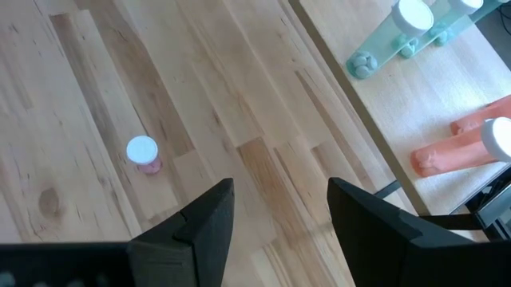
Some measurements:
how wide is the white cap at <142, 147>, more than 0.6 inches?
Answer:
Yes.
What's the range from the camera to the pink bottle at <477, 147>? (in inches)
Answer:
It's roughly 6.1 inches from the lens.
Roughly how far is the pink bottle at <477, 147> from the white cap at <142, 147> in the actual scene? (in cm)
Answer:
About 25.3 centimetres.
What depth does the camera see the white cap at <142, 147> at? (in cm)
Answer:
About 23.6 centimetres.
